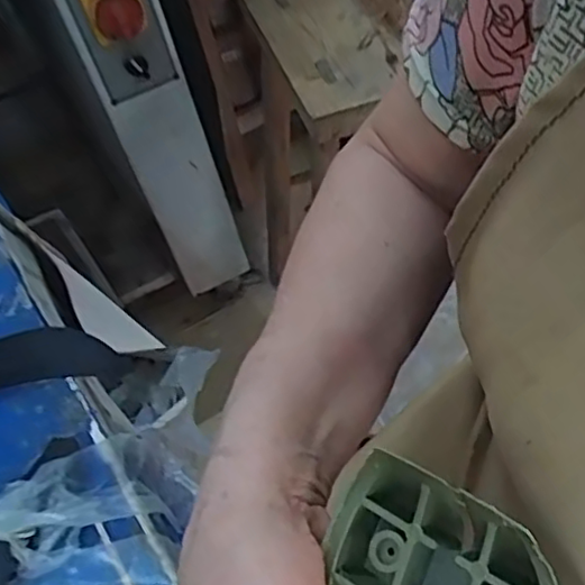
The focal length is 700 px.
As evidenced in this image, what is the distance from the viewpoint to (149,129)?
3.484ft

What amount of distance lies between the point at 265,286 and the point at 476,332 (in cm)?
110.8

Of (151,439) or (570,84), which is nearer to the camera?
(570,84)

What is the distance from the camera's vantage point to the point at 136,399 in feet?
1.85

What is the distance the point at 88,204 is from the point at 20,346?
1081 mm

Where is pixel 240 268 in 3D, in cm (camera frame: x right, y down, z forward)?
(-8.7, -3.6, 133.1)

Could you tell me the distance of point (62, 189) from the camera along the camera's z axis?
1418 millimetres

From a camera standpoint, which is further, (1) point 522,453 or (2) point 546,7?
(2) point 546,7

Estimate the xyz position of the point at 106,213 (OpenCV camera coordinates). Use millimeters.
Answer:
(-352, -141, 1492)

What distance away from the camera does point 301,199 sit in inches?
46.13

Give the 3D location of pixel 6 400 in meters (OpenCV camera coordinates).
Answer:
(-0.159, 0.064, 0.423)

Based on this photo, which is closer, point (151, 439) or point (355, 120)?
point (151, 439)

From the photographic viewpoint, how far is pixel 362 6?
0.91m

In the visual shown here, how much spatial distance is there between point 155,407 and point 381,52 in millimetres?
514

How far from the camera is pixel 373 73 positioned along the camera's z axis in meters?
0.82

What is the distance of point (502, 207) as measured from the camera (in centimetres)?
23.2

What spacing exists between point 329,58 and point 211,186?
378 millimetres

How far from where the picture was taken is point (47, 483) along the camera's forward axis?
0.35 m

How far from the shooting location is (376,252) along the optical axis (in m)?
0.33

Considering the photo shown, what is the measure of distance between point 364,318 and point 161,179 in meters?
0.84

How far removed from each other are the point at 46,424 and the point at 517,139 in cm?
30.3

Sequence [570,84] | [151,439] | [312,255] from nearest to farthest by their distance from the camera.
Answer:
[570,84] → [312,255] → [151,439]

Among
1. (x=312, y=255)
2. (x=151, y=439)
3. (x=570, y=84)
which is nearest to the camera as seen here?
(x=570, y=84)
